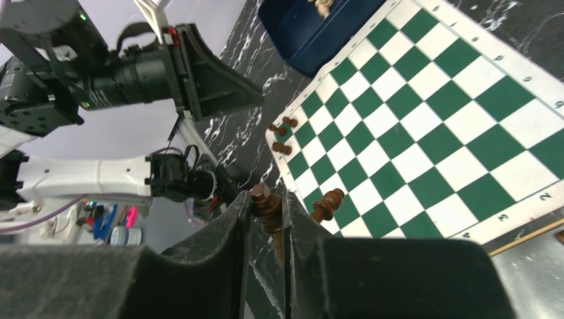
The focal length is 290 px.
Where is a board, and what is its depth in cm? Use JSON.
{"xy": [427, 113], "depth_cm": 34.4}
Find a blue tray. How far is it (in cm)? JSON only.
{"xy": [320, 36], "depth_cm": 43.4}
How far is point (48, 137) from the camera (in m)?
0.69
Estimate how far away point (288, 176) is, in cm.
48.8
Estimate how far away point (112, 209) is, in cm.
102.6
